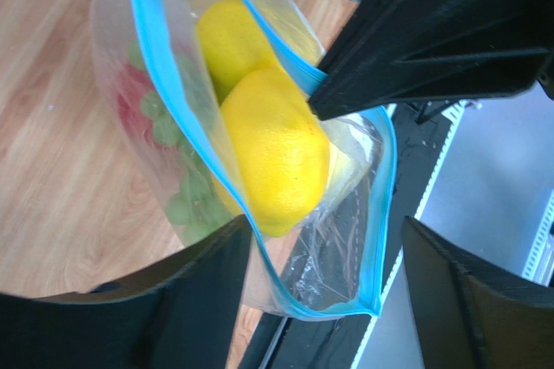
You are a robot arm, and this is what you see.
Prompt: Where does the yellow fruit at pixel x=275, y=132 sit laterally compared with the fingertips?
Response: 2.4cm to the left.

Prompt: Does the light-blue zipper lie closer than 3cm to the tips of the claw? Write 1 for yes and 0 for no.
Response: 0

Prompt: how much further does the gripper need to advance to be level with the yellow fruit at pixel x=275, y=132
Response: About 3.9cm.

